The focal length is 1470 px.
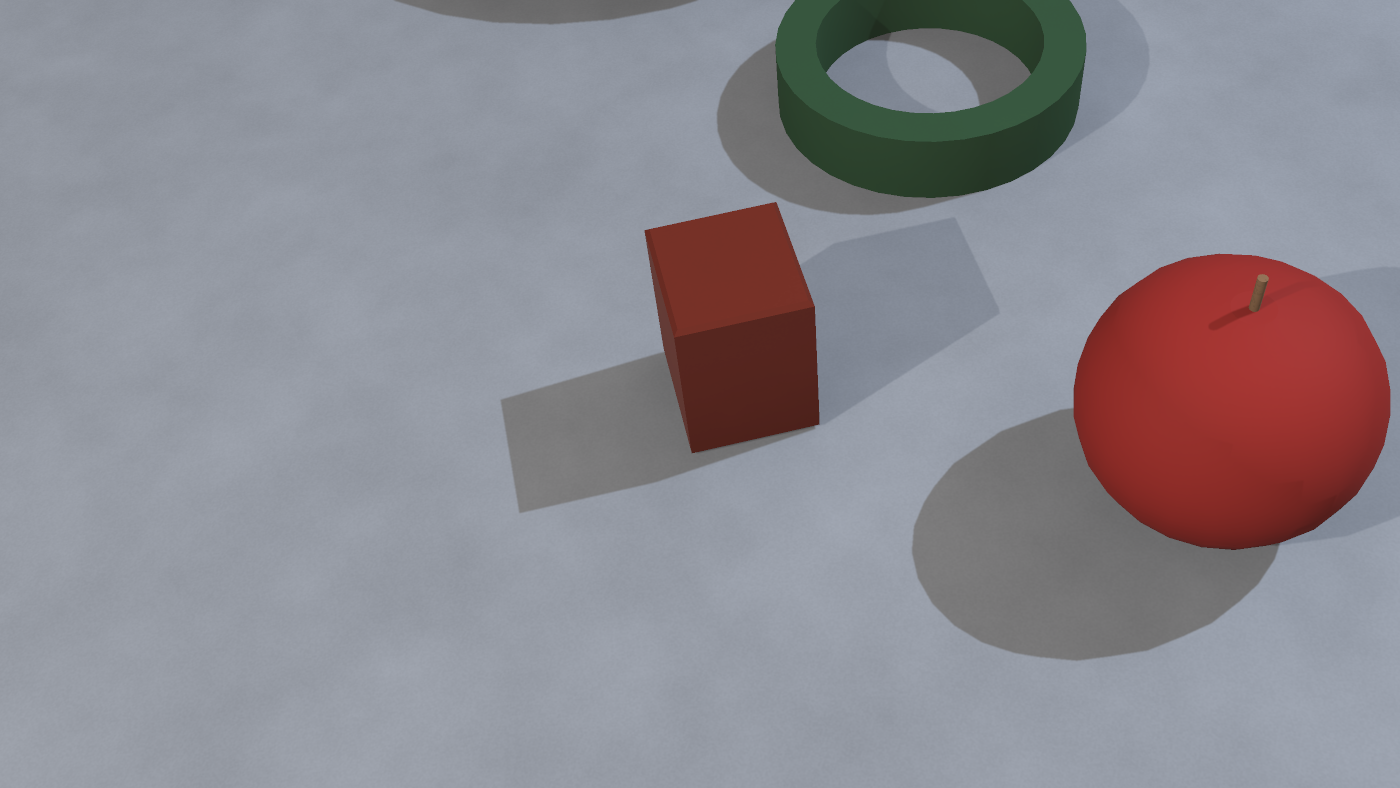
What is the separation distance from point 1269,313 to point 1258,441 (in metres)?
0.031

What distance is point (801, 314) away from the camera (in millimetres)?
387

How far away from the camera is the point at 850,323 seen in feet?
1.475

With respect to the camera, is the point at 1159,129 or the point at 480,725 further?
the point at 1159,129

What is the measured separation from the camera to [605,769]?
364mm

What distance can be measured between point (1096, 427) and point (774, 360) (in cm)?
8.7

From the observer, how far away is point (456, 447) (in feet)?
1.419

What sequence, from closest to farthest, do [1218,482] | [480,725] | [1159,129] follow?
[1218,482] → [480,725] → [1159,129]

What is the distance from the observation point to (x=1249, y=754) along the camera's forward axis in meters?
0.352

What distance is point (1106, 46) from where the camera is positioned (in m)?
0.522

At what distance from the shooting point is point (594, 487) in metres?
0.419

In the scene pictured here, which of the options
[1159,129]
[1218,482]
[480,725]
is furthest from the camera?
[1159,129]

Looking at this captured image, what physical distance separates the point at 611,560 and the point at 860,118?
169 millimetres

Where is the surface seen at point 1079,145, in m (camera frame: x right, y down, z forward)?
(0.127, -0.083, 0.491)

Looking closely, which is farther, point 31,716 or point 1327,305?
point 31,716

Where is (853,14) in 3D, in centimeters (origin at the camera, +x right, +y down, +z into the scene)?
(5.5, -13.5, 52.3)

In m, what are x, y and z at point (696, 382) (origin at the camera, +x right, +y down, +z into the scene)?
(-0.001, -0.003, 0.399)

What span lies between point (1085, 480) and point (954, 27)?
0.668 ft

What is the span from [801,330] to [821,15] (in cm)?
16.4

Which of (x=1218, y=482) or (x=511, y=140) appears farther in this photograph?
(x=511, y=140)

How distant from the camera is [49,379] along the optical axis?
464 millimetres

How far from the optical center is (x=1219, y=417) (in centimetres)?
34.1

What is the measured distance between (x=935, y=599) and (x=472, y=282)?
7.30 inches
